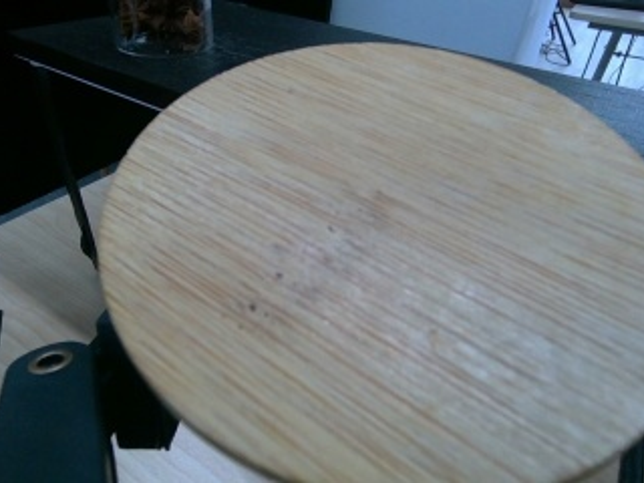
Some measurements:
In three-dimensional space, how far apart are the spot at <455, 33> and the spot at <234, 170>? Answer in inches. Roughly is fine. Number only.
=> 77
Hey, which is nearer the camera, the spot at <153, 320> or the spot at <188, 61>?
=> spot at <153, 320>
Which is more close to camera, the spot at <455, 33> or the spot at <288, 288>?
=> spot at <288, 288>
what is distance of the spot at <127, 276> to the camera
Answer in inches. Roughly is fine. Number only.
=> 3
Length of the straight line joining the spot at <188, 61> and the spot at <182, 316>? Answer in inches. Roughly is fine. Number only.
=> 9
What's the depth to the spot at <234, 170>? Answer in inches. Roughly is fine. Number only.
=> 3
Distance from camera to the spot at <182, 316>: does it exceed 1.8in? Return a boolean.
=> true
